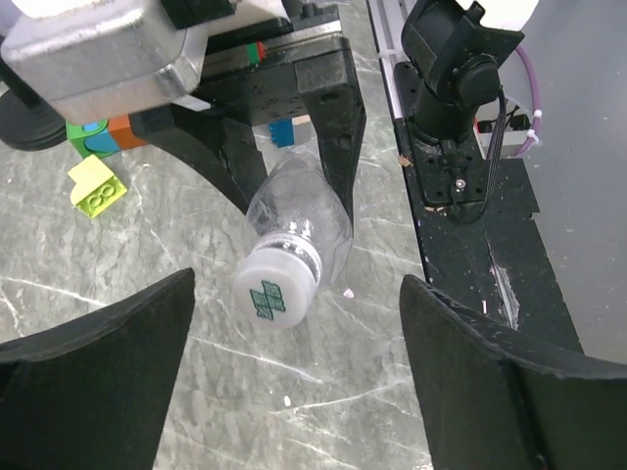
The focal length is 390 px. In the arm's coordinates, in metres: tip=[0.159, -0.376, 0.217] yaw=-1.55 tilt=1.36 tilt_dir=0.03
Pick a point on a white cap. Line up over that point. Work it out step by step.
White cap: at (275, 284)
Spot straight below the gripper: (297, 282)
Gap right in the picture: about -0.007 m
Gap up in the picture: about -0.005 m
Picture right, in the arm's axes = (cos(yaw), sin(yaw)) = (cos(-1.55), sin(-1.55)) = (0.021, -1.000)
Picture up, in the arm's axes = (-sin(yaw), cos(yaw)) = (1.000, 0.021)
Move = gap right * picture right + gap up * picture up = -0.007 * (0.021, -1.000) + (-0.005) * (1.000, 0.021) = (-0.005, 0.007) m
Goal = tip + move = (0.159, -0.376) + (-0.005, 0.007) = (0.154, -0.369) m
Distance to move = sqrt((-0.005)^2 + 0.007^2) = 0.009 m
Already lined up (within 0.02 m)? 0.009 < 0.02, so yes
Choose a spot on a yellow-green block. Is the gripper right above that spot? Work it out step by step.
Yellow-green block: at (99, 188)
Spot straight below the gripper: (297, 282)
Gap right in the picture: about -0.223 m
Gap up in the picture: about 0.166 m
Picture right, in the arm's axes = (cos(yaw), sin(yaw)) = (cos(-1.55), sin(-1.55)) = (0.021, -1.000)
Picture up, in the arm's axes = (-sin(yaw), cos(yaw)) = (1.000, 0.021)
Move = gap right * picture right + gap up * picture up = -0.223 * (0.021, -1.000) + 0.166 * (1.000, 0.021) = (0.161, 0.226) m
Goal = tip + move = (0.159, -0.376) + (0.161, 0.226) = (0.320, -0.150) m
Distance to move = sqrt(0.161^2 + 0.226^2) = 0.277 m
Lined up (within 0.02 m)? 0.277 >= 0.02, so no
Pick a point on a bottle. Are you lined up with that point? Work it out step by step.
Bottle: at (297, 215)
Spot straight below the gripper: (297, 282)
Gap right in the picture: about -0.001 m
Gap up in the picture: about 0.033 m
Picture right, in the arm's axes = (cos(yaw), sin(yaw)) = (cos(-1.55), sin(-1.55)) = (0.021, -1.000)
Picture up, in the arm's axes = (-sin(yaw), cos(yaw)) = (1.000, 0.021)
Move = gap right * picture right + gap up * picture up = -0.001 * (0.021, -1.000) + 0.033 * (1.000, 0.021) = (0.033, 0.002) m
Goal = tip + move = (0.159, -0.376) + (0.033, 0.002) = (0.192, -0.374) m
Distance to move = sqrt(0.033^2 + 0.002^2) = 0.033 m
Lined up (within 0.02 m)? 0.033 >= 0.02, so no
